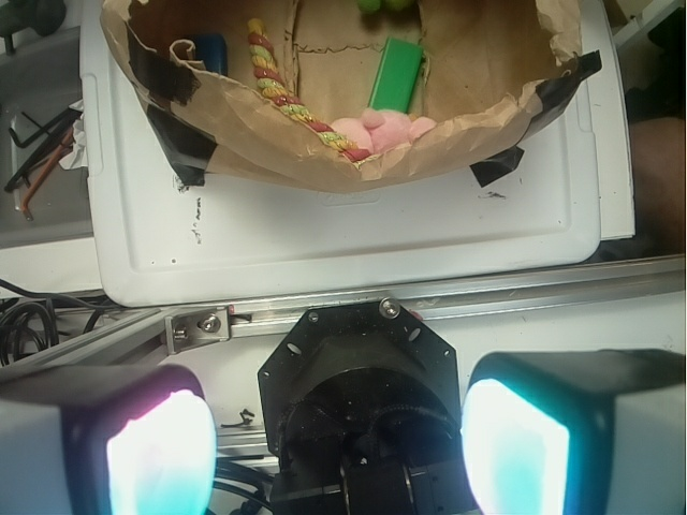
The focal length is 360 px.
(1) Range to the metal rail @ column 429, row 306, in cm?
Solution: ~26.1 cm.
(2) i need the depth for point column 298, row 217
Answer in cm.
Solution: ~25.5 cm.
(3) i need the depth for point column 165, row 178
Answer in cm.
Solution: ~25.5 cm.
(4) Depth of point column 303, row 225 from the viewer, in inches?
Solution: ~10.0 in.
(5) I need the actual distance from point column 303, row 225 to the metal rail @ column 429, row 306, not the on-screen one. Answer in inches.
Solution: ~4.3 in.
